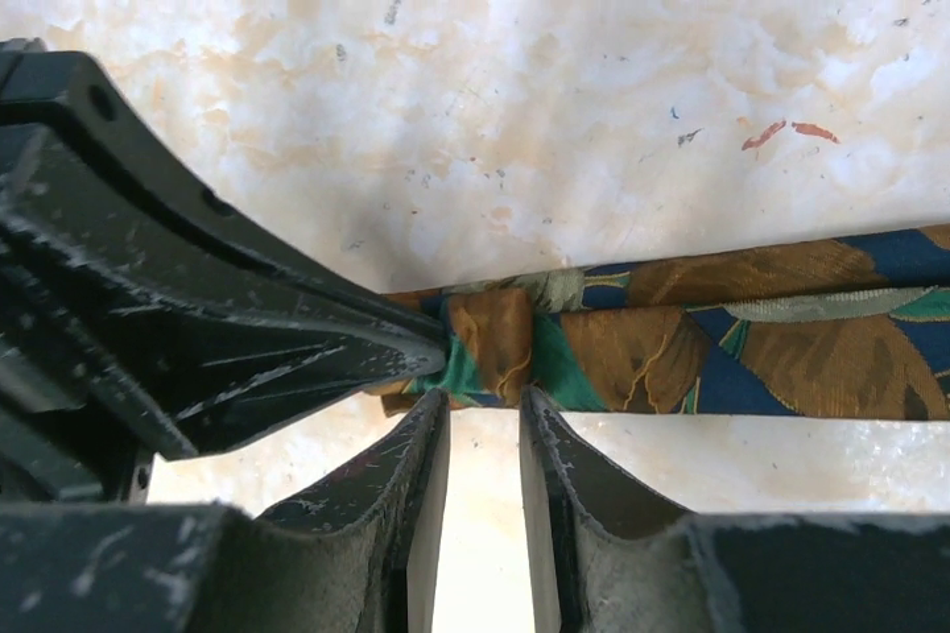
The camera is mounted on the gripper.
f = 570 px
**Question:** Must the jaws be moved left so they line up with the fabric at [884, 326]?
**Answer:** no

